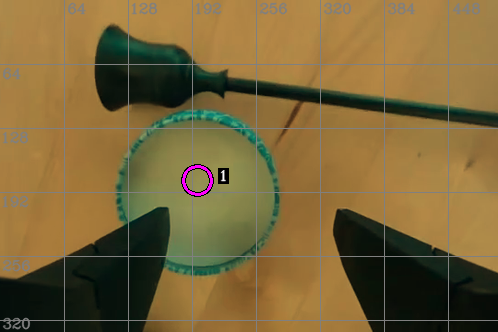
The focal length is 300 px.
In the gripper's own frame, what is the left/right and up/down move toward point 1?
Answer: 20 millimeters to the left and 13 millimeters up
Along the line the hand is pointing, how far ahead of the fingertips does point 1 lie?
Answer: 6 millimeters
